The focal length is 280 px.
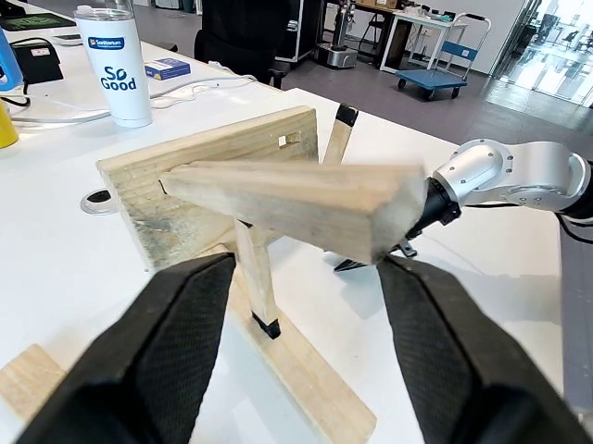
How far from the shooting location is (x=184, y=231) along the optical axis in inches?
6.72

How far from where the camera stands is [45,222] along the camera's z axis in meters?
0.335

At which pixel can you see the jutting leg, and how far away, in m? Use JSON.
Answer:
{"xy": [286, 203], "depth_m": 0.090}

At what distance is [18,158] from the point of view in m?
0.419

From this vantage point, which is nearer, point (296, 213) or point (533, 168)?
point (296, 213)

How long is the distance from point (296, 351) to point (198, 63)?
36.93 inches

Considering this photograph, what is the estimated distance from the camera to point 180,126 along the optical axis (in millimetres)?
556

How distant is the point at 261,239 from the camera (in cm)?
14.5

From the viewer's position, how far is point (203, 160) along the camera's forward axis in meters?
0.175

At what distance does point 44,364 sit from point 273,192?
24.3cm

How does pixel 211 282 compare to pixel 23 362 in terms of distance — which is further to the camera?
pixel 23 362

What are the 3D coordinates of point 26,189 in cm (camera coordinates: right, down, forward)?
(-37.0, -7.1, 37.3)

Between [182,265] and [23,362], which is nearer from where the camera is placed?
[182,265]

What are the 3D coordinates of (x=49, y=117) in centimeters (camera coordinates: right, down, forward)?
(-46.9, -23.3, 51.7)

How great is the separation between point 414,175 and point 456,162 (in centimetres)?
26.2

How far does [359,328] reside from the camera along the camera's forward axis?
287 millimetres

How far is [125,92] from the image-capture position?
0.487 meters

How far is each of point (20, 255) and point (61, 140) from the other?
275 millimetres
